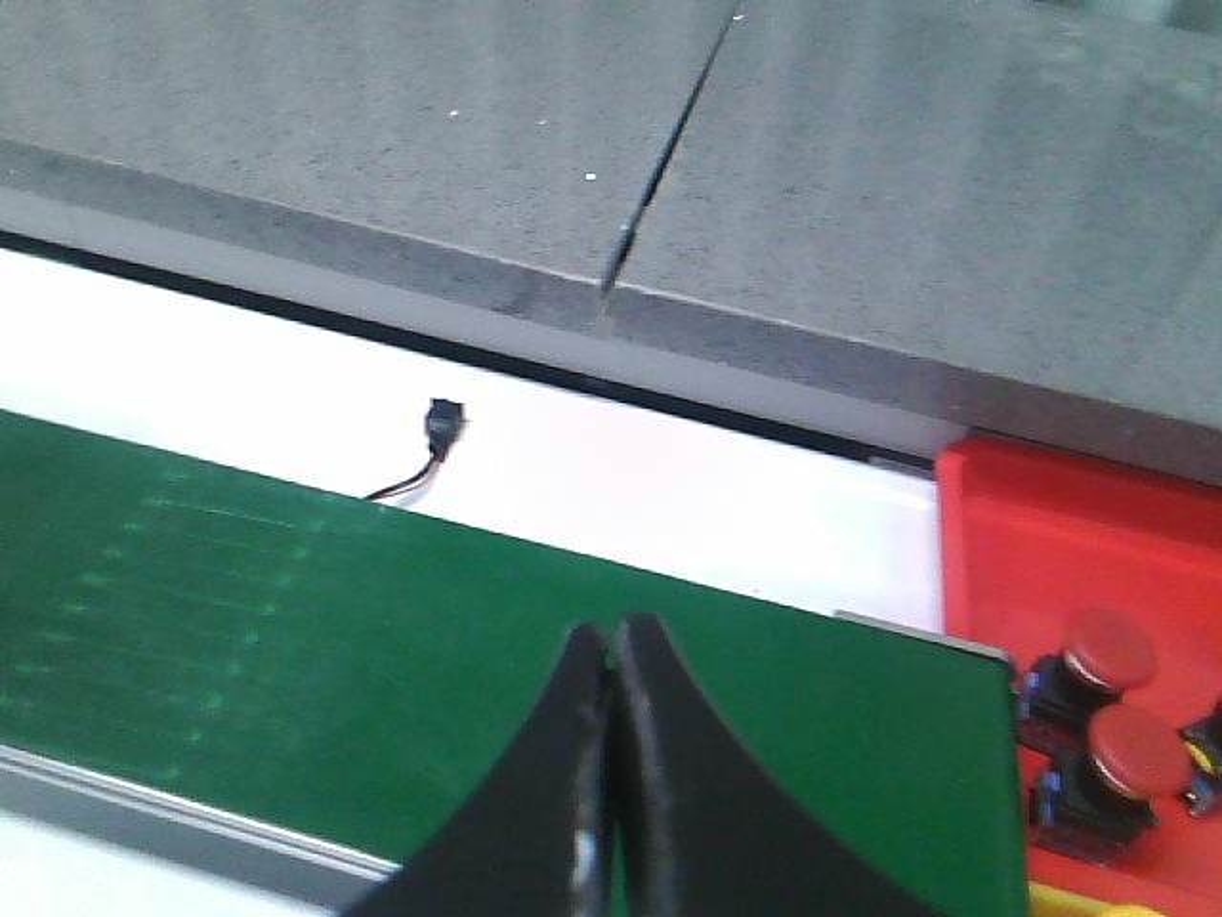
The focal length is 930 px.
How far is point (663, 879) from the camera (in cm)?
6.5
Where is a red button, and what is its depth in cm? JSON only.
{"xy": [1138, 753], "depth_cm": 35.8}
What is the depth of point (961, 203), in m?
0.599
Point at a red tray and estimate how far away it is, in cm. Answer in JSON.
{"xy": [1051, 533], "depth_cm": 53.1}
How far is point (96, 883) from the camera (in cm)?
36.8
